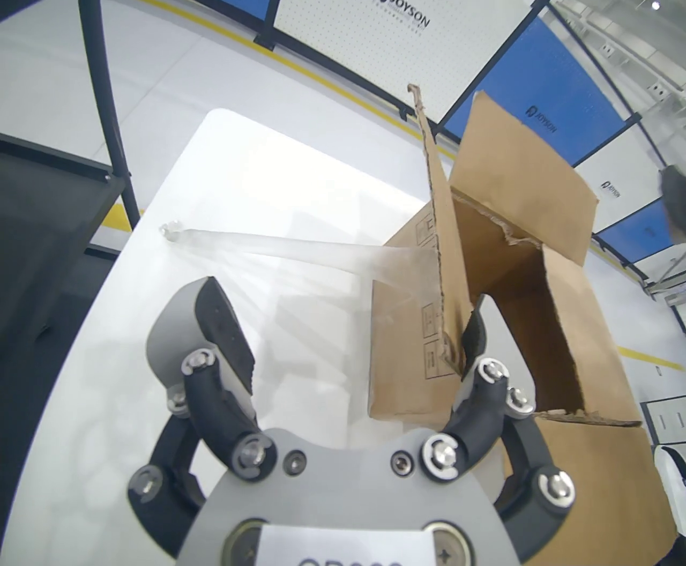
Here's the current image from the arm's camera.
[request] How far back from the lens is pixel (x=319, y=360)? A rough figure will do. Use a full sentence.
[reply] In camera coordinates, pixel (x=319, y=360) has a depth of 30 centimeters.
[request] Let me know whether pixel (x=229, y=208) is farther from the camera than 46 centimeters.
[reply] no
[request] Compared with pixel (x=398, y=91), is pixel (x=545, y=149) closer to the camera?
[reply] yes
